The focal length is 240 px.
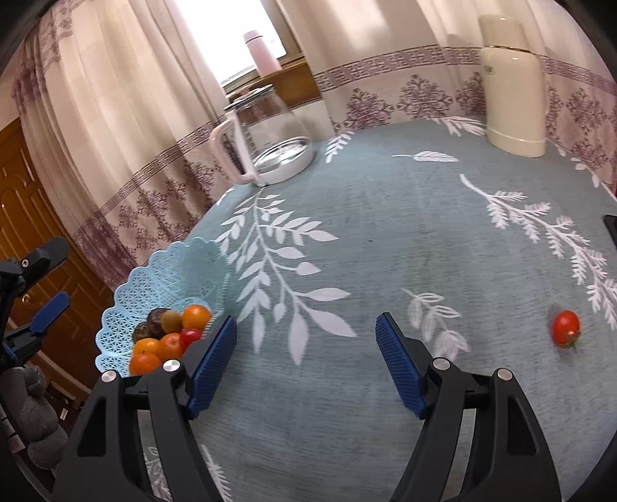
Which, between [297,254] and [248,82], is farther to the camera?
[248,82]

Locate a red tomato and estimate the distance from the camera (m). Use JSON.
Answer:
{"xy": [189, 335], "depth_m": 0.195}

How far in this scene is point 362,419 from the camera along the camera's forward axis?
0.424 feet

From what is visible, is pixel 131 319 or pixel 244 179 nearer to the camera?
pixel 131 319

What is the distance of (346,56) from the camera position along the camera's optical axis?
1.364ft

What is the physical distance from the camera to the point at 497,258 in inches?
6.58

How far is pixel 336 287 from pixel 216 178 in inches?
25.14

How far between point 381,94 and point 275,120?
28.9cm

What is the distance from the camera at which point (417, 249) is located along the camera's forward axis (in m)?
0.217

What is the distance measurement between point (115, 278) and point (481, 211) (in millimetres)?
1747

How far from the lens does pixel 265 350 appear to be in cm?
20.1

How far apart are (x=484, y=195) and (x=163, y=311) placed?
0.416 metres

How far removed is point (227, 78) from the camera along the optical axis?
661 mm

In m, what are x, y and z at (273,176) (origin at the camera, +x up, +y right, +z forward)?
(0.159, -0.066, 0.462)

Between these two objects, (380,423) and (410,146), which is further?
(410,146)

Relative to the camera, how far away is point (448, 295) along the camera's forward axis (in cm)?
17.0

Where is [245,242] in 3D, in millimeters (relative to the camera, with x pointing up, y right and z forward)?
(19, -89, 342)

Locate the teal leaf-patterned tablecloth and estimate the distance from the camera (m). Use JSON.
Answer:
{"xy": [386, 232], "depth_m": 0.249}

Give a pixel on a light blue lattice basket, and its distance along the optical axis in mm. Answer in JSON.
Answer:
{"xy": [181, 270], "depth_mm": 306}

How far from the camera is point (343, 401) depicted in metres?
0.144

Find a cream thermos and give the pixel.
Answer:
[515,85]

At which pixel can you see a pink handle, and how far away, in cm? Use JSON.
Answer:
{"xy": [218, 146], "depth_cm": 38.5}
